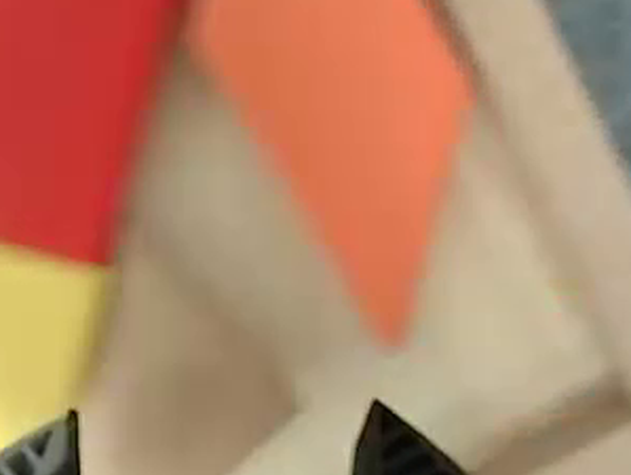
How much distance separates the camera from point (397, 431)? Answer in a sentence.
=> It's 11.8 centimeters away.
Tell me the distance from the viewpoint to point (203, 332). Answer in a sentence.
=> The depth is 13.5 centimeters.
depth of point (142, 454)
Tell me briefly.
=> 13.6 centimeters.
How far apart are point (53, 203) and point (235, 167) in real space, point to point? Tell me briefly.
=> Roughly 2.5 centimeters.
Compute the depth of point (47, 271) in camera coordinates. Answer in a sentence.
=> It's about 12.5 centimeters away.
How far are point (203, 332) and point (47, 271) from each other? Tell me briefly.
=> Roughly 2.4 centimeters in a straight line.
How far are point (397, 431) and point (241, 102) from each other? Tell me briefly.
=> Roughly 4.7 centimeters.
